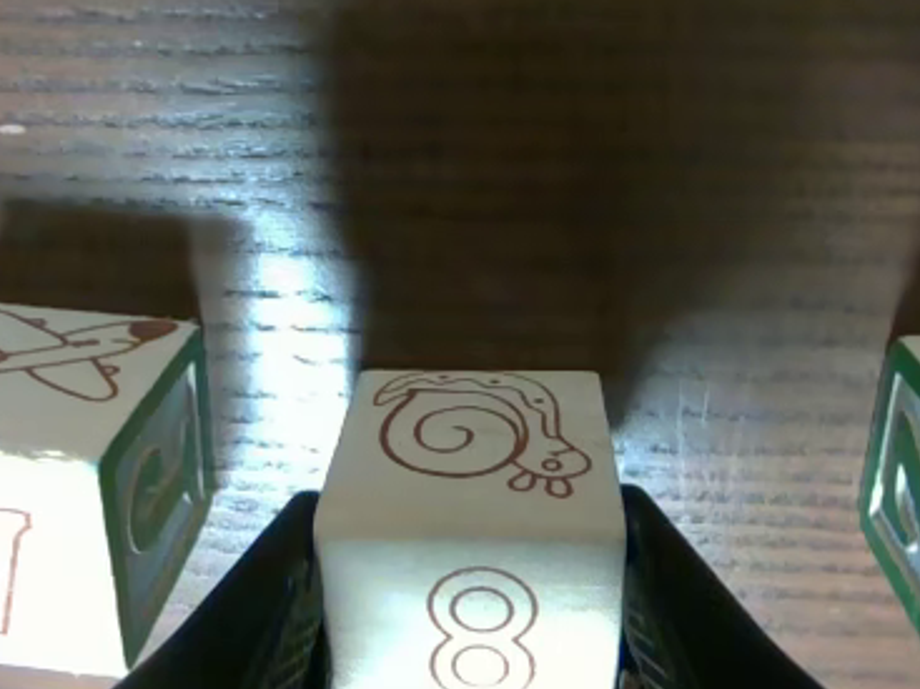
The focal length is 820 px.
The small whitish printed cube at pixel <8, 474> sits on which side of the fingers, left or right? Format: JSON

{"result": "left"}

